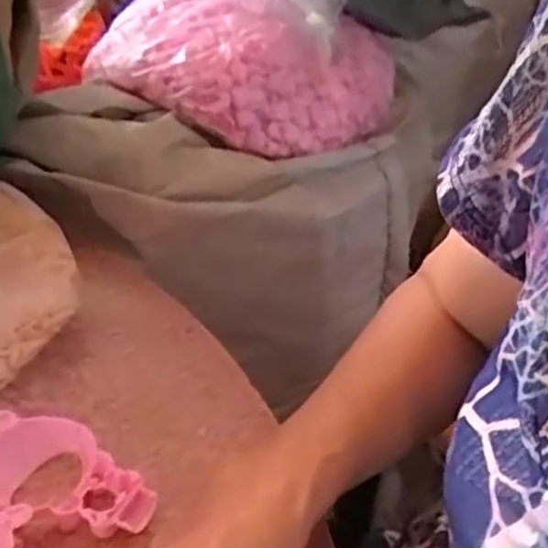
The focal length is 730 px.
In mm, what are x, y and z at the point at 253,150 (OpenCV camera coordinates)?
(-19, -112, 666)

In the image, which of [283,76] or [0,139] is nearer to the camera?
[0,139]

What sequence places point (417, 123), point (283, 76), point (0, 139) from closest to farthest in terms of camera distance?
point (0, 139), point (283, 76), point (417, 123)

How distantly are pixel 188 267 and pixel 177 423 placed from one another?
217 millimetres

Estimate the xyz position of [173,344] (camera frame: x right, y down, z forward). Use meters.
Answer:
(-0.069, 0.049, 0.502)

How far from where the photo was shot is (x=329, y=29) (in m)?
0.746

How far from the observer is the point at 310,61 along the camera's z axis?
2.321 ft

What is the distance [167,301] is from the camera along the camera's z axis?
552mm

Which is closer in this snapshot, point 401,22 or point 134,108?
point 134,108

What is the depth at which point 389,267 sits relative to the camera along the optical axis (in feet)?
2.521

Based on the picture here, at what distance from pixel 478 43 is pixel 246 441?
0.940 m

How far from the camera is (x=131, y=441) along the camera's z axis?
429 millimetres

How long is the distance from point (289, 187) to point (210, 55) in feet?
0.442

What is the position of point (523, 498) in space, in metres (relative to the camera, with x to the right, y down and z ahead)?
(0.093, 0.084, 0.267)

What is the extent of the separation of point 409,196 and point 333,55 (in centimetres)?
16.1

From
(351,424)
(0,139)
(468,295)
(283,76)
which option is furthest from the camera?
(283,76)

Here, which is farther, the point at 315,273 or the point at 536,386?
the point at 315,273

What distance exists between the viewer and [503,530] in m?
0.272

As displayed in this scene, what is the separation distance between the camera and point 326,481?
33.3cm

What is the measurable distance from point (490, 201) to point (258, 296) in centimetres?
36.4

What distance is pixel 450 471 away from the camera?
313 millimetres

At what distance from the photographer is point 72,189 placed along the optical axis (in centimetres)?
61.1

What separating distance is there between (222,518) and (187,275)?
35.6cm
